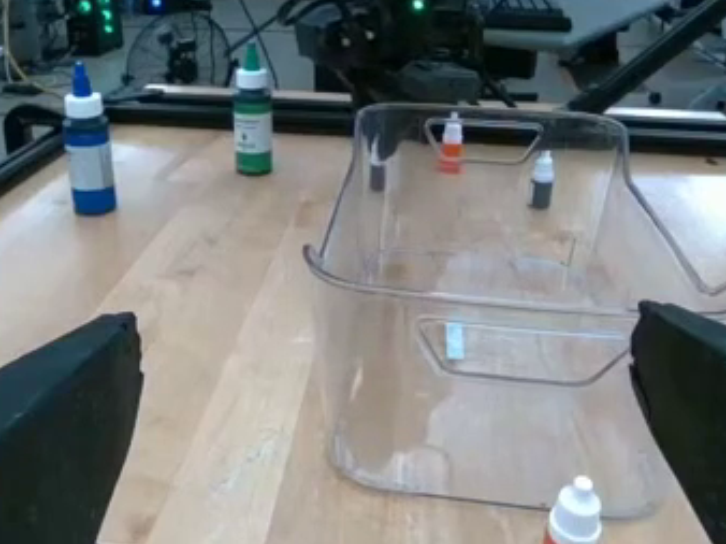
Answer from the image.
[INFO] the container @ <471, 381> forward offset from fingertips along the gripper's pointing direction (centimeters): 13.8
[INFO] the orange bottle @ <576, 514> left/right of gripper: right
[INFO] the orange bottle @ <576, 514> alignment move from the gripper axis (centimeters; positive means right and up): [+7.7, -12.4]
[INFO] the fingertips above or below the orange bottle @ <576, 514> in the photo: above
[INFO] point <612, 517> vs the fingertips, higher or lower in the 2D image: lower
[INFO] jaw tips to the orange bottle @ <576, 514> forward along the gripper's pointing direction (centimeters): 8.8
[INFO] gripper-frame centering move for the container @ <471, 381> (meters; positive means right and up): [+0.050, -0.105]
